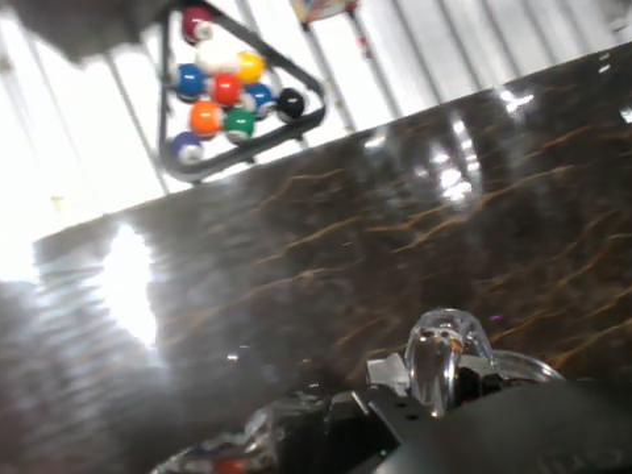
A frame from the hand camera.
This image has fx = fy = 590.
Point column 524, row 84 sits 541mm from the camera.
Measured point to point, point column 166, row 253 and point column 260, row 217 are 73mm apart.
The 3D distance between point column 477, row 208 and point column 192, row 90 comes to 249mm.
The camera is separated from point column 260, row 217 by 447mm.
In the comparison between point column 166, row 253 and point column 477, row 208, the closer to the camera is point column 166, row 253.
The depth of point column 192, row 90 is 437mm.
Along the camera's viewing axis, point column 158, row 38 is 455mm out.
